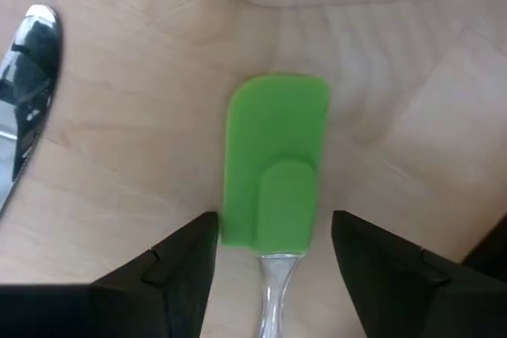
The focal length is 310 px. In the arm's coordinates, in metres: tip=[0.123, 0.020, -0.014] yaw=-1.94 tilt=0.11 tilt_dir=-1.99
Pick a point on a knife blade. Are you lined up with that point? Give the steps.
Knife blade: pixel (7, 141)
Spot straight below the gripper: (273, 222)
Offset right in the image ≈ -0.084 m
Offset up in the image ≈ 0.031 m
Image right, in the arm's axes = (cos(yaw), sin(yaw)) = (cos(-1.94), sin(-1.94)) = (-0.361, -0.933)
Image up, in the arm's axes = (-sin(yaw), cos(yaw)) = (0.933, -0.361)
Move = offset right × image right + offset up × image up = -0.084 × (-0.361, -0.933) + 0.031 × (0.933, -0.361) = (0.059, 0.067) m
New position = tip + move = (0.123, 0.020) + (0.059, 0.067) = (0.182, 0.087) m
Length of the move = √(0.059² + 0.067²) = 0.089 m
Lined up (within 0.02 m)? 0.089 ≥ 0.02, so no
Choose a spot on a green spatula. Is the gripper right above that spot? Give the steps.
Green spatula: pixel (277, 178)
Spot straight below the gripper: (273, 222)
Offset right in the image ≈ -0.001 m
Offset up in the image ≈ 0.018 m
Image right, in the arm's axes = (cos(yaw), sin(yaw)) = (cos(-1.94), sin(-1.94)) = (-0.361, -0.933)
Image up, in the arm's axes = (-sin(yaw), cos(yaw)) = (0.933, -0.361)
Move = offset right × image right + offset up × image up = -0.001 × (-0.361, -0.933) + 0.018 × (0.933, -0.361) = (0.017, -0.006) m
New position = tip + move = (0.123, 0.020) + (0.017, -0.006) = (0.140, 0.014) m
Length of the move = √(0.017² + (-0.006)²) = 0.018 m
Lined up (within 0.02 m)? 0.018 < 0.02, so yes
